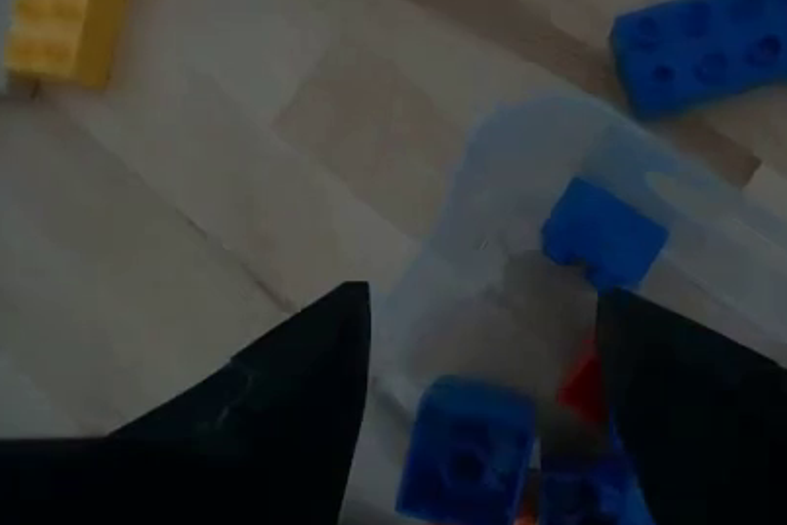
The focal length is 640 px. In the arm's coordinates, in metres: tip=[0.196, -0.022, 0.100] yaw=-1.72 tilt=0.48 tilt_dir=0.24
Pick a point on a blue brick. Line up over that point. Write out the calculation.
Blue brick: at (596, 233)
Going straight down, the gripper lands at: (526, 279)
Error right in the picture ≈ 0.023 m
Error up in the picture ≈ 0.016 m
Picture right, in the arm's axes = (cos(yaw), sin(yaw)) = (cos(-1.72), sin(-1.72)) = (-0.149, -0.989)
Picture up, in the arm's axes = (-sin(yaw), cos(yaw)) = (0.989, -0.149)
Move = error right · picture right + error up · picture up = 0.023 · (-0.149, -0.989) + 0.016 · (0.989, -0.149) = (0.012, -0.025) m
Target = tip + move = (0.196, -0.022) + (0.012, -0.025) = (0.208, -0.047) m
Length of the move = √(0.012² + (-0.025)²) = 0.028 m
Lined up to begin with (within 0.02 m)? 0.028 ≥ 0.02, so no
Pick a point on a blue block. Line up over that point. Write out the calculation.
Blue block: at (741, 38)
Going straight down, the gripper lands at: (526, 279)
Error right in the picture ≈ 0.068 m
Error up in the picture ≈ 0.076 m
Picture right, in the arm's axes = (cos(yaw), sin(yaw)) = (cos(-1.72), sin(-1.72)) = (-0.149, -0.989)
Picture up, in the arm's axes = (-sin(yaw), cos(yaw)) = (0.989, -0.149)
Move = error right · picture right + error up · picture up = 0.068 · (-0.149, -0.989) + 0.076 · (0.989, -0.149) = (0.065, -0.079) m
Target = tip + move = (0.196, -0.022) + (0.065, -0.079) = (0.261, -0.101) m
Length of the move = √(0.065² + (-0.079)²) = 0.102 m
Lined up to begin with (within 0.02 m)? 0.102 ≥ 0.02, so no
